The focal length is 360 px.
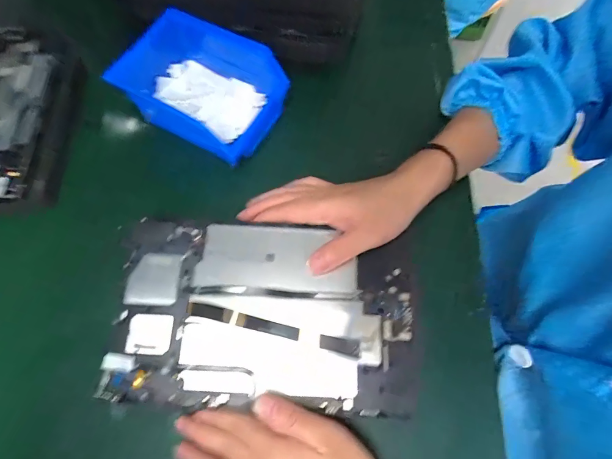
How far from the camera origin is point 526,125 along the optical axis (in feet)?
1.011

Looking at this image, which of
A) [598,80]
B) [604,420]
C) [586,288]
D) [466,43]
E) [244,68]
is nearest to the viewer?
[604,420]

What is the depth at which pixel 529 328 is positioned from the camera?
0.299m

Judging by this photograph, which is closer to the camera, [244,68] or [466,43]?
[244,68]

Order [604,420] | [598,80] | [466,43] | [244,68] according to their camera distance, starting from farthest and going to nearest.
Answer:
[466,43], [244,68], [598,80], [604,420]

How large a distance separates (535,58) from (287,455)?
368mm

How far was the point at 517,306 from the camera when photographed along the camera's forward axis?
0.315 metres

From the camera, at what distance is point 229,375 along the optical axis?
0.278m

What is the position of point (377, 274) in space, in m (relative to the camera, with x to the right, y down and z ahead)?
(0.060, 0.038, 0.301)

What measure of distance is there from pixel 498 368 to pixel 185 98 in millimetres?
409

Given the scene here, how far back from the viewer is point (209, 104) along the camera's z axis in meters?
0.384

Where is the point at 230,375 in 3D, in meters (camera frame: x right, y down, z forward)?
(-0.058, 0.112, 0.278)

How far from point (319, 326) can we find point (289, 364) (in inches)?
1.49

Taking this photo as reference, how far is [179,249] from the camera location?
0.310 metres

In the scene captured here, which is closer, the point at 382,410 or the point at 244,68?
the point at 382,410

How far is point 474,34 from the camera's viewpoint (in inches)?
61.81

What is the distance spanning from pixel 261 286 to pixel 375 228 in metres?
0.105

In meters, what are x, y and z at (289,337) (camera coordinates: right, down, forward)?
(-0.013, 0.086, 0.288)

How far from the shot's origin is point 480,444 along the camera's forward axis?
29.2 cm

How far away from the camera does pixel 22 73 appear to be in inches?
16.37

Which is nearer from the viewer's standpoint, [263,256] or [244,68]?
[263,256]

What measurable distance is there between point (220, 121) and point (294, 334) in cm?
23.4

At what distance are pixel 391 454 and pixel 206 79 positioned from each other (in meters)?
0.411
